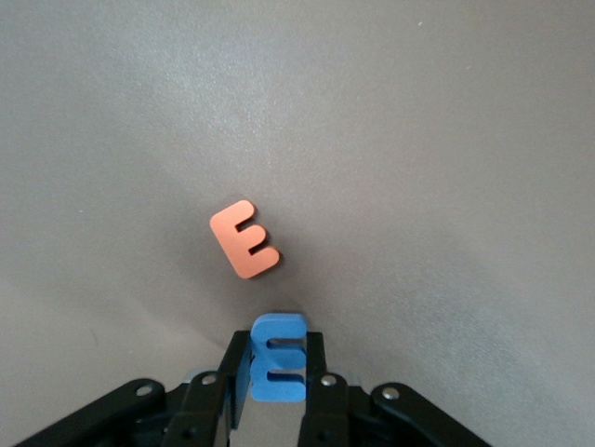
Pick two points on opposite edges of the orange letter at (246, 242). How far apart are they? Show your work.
Actual span ≈ 3.1 cm
Opposite edges: (227, 207), (262, 271)
Apparent span = sqrt((262 - 227)^2 + (271 - 207)^2) = 73 px
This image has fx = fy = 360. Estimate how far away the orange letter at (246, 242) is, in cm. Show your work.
Distance from the camera = focal length * actual span / apparent span = 360 * 3.1 / 73 = 15.3 cm
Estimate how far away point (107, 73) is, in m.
0.156
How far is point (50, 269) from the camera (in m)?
0.165
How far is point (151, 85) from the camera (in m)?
0.156
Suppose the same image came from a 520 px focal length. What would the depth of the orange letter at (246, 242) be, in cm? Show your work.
Distance from the camera = focal length * actual span / apparent span = 520 * 3.1 / 73 = 22.1 cm
